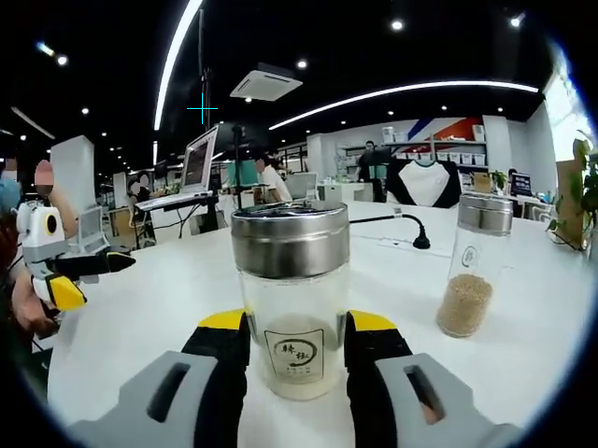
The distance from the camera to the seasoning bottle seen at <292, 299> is 0.071 metres.
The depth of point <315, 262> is 0.069 metres.
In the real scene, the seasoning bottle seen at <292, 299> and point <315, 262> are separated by 0.017 metres, point to point.
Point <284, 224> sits 0.067 metres from the camera.
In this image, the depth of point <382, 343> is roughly 0.065 metres.
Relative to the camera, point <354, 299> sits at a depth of 0.207 metres.
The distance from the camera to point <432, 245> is 0.332 metres.
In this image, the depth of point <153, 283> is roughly 0.244 metres.
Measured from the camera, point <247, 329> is 0.095 metres away.
